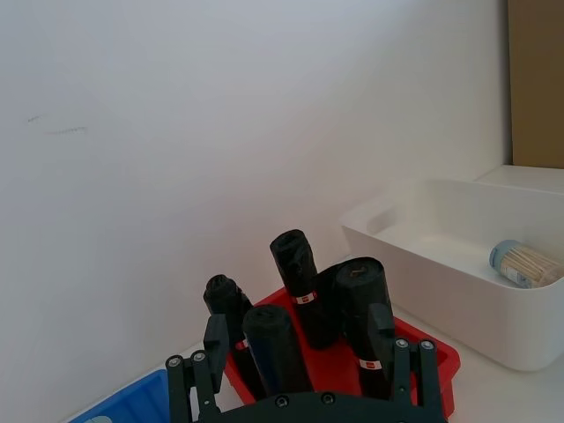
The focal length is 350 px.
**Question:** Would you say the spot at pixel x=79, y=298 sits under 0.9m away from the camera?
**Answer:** yes

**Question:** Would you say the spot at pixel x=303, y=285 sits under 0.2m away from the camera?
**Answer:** no

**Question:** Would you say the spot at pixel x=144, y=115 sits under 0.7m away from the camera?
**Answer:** yes

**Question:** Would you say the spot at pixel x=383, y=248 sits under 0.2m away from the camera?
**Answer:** no

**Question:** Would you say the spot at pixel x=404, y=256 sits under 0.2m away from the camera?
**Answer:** no

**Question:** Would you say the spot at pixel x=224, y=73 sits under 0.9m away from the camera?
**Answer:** yes

